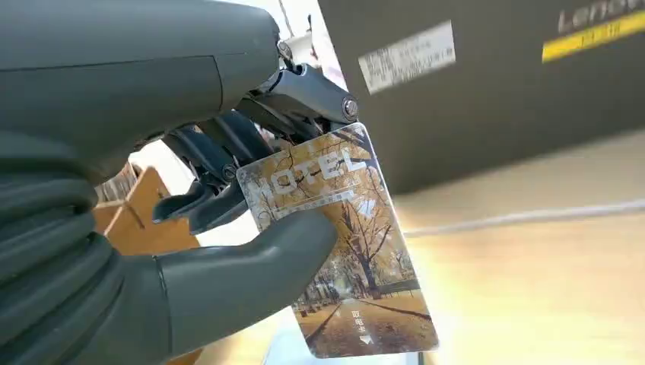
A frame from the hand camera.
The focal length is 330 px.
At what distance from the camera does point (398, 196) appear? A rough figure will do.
It's roughly 36 cm from the lens.
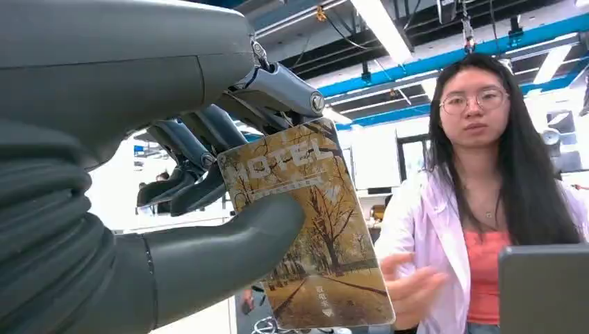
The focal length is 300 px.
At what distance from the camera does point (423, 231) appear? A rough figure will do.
It's roughly 70 cm from the lens.
